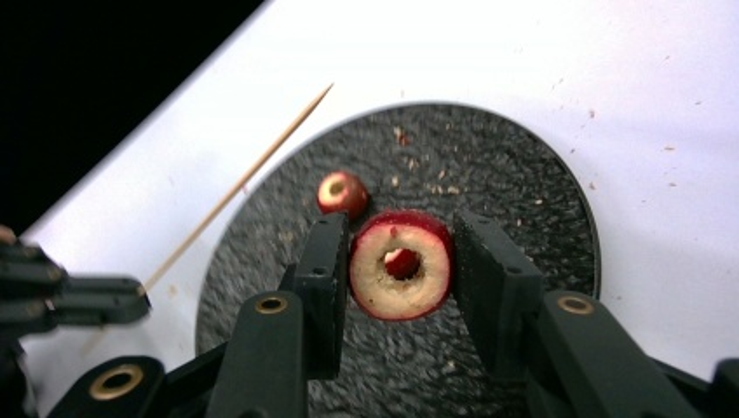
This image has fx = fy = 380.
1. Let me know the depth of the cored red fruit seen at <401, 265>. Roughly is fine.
10 cm
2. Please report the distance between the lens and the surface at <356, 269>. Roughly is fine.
10 cm
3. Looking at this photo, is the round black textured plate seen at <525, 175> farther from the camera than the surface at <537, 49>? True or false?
false
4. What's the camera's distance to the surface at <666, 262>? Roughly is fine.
15 cm
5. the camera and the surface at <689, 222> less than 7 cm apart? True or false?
false
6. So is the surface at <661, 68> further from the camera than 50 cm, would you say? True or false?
false
